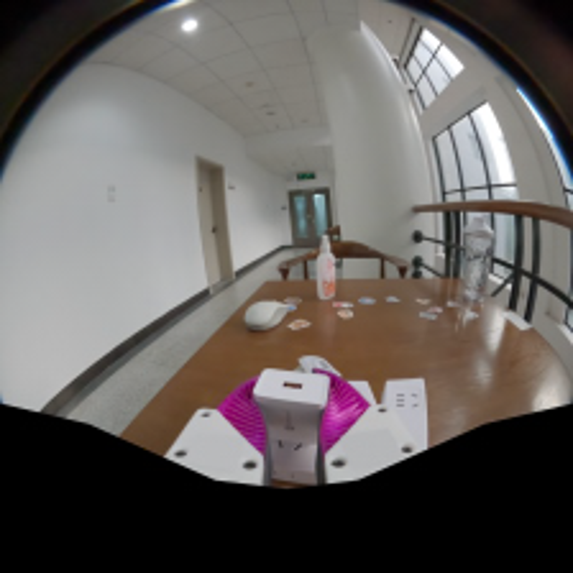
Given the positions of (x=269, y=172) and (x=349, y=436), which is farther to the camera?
(x=269, y=172)

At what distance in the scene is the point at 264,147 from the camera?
4.42 m

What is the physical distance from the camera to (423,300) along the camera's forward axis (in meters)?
0.45

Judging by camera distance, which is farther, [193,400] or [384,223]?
[384,223]

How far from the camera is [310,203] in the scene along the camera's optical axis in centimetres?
671.2

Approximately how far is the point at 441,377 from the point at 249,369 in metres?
0.26

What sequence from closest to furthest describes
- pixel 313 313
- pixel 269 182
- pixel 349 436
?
pixel 349 436 → pixel 313 313 → pixel 269 182

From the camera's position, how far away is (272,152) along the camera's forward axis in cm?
460.0

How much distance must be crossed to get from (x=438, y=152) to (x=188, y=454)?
727.7 centimetres

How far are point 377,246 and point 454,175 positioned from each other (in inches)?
204.13

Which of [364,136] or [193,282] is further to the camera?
[193,282]

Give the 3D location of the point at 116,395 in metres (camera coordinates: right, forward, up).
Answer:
(-1.164, 1.027, -0.747)

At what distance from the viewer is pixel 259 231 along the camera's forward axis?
17.261 feet

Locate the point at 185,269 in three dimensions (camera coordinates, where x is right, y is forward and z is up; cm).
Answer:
(-127.4, 261.0, 20.1)

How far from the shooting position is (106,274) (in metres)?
1.41

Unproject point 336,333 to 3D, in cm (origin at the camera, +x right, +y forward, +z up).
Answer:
(8.3, 36.6, -8.1)

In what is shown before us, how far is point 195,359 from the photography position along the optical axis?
31.8 cm

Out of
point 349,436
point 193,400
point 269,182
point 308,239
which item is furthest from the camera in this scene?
point 308,239

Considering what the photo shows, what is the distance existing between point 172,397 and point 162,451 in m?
0.09

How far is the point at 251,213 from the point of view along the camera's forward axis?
15.802 feet

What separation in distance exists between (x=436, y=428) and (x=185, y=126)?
11.804 feet

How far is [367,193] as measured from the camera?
1.42 meters

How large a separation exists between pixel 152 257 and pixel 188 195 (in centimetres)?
108.0
